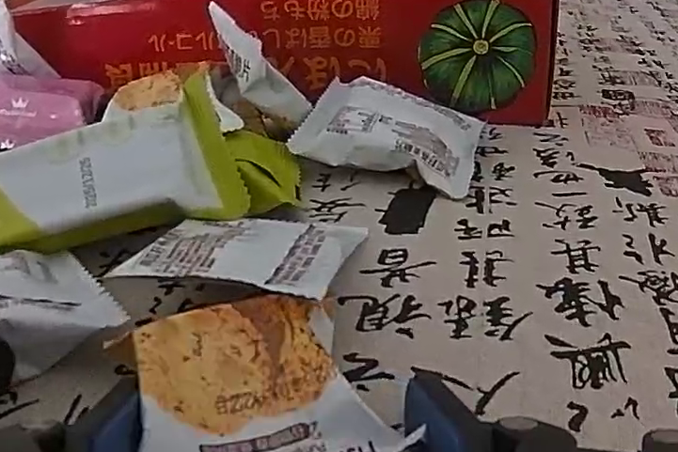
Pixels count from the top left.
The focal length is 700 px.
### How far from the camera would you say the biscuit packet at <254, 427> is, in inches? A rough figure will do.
5 inches

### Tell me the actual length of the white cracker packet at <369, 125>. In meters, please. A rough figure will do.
0.07 meters

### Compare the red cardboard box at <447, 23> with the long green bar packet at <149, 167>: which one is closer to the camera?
the long green bar packet

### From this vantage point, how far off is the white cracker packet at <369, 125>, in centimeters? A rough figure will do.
28 centimeters

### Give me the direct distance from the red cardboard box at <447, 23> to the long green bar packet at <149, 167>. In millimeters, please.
169 millimeters

